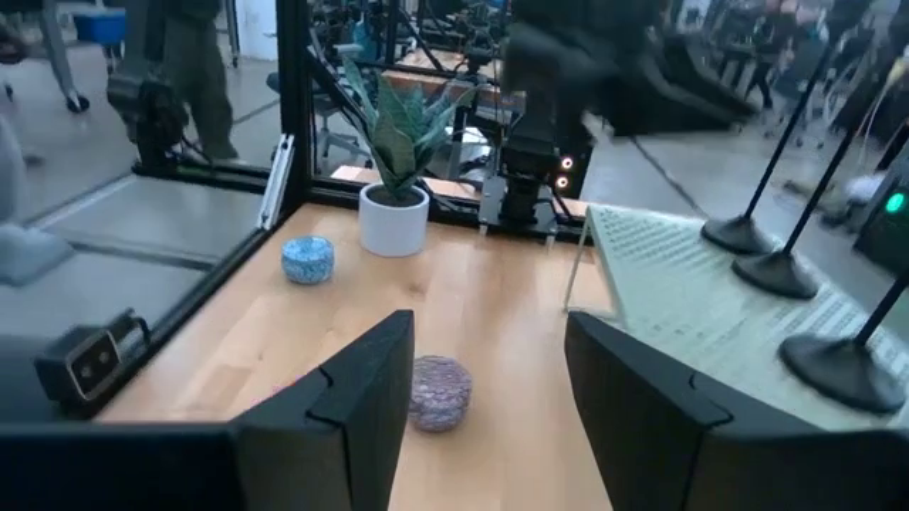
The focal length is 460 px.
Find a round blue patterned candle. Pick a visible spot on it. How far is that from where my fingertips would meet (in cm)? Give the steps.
Where the fingertips would meet: at (496, 330), depth: about 10.9 cm
Round blue patterned candle: at (307, 253), depth: about 54.3 cm
Forward = object depth - fingertip depth = 54.3 - 10.9 = 43.4 cm
Right of the fingertips: about -18.1 cm
Down from the fingertips: about -1.7 cm
Straight-line distance = sqrt(forward^2 + right^2 + down^2) = sqrt(43.4^2 + (-18.1)^2 + (-1.7)^2) = 47.1 cm
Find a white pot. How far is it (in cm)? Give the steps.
Location: (392, 226)
Edge pixels: (358, 218), (426, 223)
Size in pixels = sqrt((426 - 358)^2 + (223 - 218)^2) = 68 px
Real size: about 9.3 cm
Depth = focal length * real size / size in pixels = 460 * 9.3 / 68 = 62.9 cm
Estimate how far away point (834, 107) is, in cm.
494.4
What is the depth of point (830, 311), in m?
0.378
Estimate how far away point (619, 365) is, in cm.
7.8
